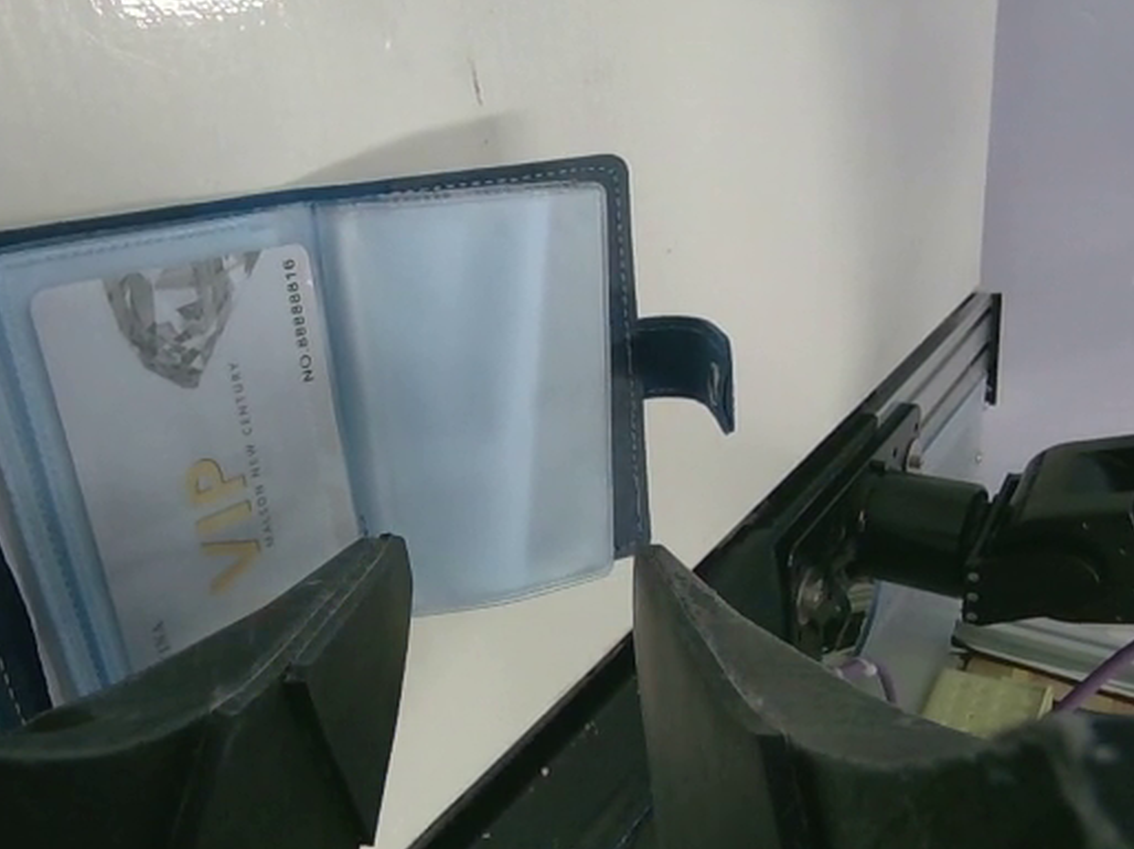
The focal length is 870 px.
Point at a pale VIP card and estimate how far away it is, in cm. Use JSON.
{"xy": [188, 371], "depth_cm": 15.6}
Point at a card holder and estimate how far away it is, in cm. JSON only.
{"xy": [497, 360], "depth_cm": 19.0}
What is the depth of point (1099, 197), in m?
0.61
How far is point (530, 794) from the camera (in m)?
0.28
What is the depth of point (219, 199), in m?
0.17
